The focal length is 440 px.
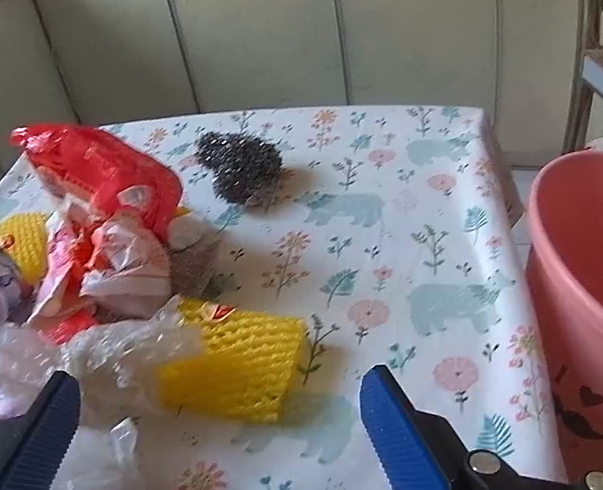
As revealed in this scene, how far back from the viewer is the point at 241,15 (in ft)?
3.097

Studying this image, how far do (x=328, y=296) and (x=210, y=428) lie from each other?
102 mm

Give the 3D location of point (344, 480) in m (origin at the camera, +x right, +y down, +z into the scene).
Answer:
(0.022, 0.099, 0.170)

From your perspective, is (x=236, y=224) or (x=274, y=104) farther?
(x=274, y=104)

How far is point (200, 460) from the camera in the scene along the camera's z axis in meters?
0.181

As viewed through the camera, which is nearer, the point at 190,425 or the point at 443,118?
the point at 190,425

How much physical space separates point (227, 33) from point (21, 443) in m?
1.069

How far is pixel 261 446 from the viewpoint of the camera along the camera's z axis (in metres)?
0.186

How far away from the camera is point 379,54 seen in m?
0.987

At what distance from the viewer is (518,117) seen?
105.0 cm

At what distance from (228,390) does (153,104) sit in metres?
1.084

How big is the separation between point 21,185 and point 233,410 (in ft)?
1.247

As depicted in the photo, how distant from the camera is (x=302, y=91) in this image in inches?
42.12

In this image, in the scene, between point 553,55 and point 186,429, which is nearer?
point 186,429

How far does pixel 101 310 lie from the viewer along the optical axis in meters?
0.239

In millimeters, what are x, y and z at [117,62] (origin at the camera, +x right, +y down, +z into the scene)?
(-472, -493, 1030)

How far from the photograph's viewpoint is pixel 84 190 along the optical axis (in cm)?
23.3
